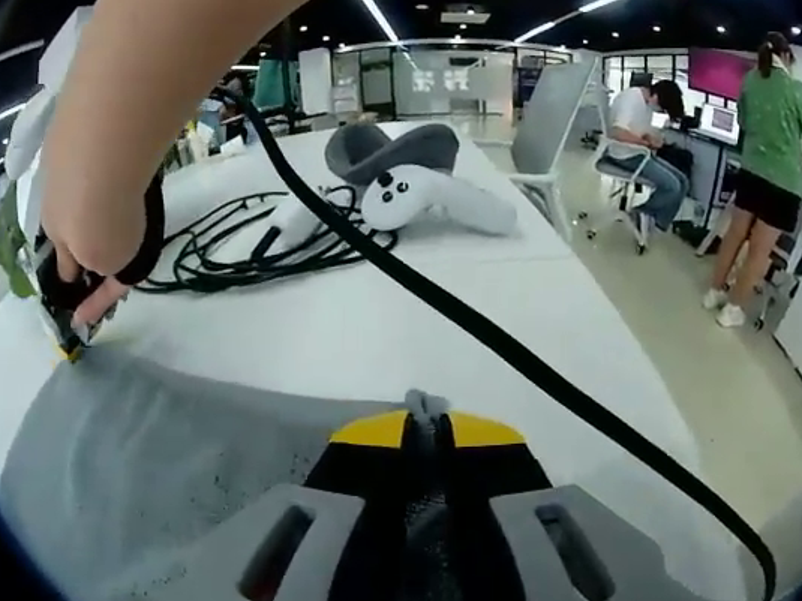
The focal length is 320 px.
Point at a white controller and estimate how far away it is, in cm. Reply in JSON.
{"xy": [402, 192], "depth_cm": 25.7}
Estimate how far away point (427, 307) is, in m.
0.189
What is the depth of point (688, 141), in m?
2.809
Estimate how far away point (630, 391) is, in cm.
12.6
